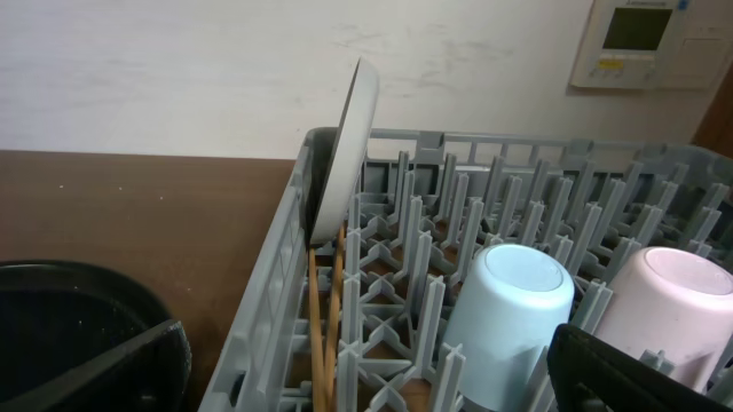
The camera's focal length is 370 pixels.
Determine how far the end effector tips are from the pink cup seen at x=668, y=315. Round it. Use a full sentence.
The pink cup seen at x=668, y=315 lies roughly 8 in from the fingertips.

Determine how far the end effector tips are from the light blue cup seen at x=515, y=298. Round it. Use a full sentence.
The light blue cup seen at x=515, y=298 lies roughly 5 in from the fingertips.

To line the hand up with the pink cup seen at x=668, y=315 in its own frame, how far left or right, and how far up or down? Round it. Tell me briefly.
It's 7 in to the right and 3 in down.

